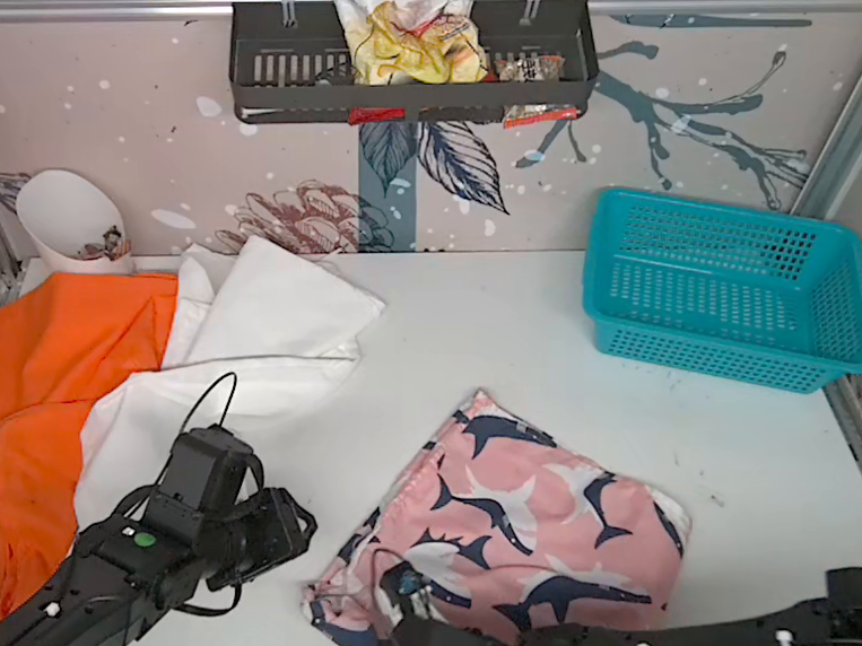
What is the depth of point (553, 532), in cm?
93.3
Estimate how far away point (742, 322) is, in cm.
115.7
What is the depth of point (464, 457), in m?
1.01
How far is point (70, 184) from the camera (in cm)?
112.4
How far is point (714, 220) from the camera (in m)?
1.16
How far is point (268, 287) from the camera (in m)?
1.15
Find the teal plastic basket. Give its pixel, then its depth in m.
(766, 296), 1.179 m
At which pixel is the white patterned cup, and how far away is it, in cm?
(75, 227), 112.3 cm
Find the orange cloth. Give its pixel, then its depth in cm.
(26, 377), 107.5 cm
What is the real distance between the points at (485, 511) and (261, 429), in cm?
29.4
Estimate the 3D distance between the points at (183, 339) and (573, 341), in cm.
53.2
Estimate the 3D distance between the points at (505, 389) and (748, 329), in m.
0.37
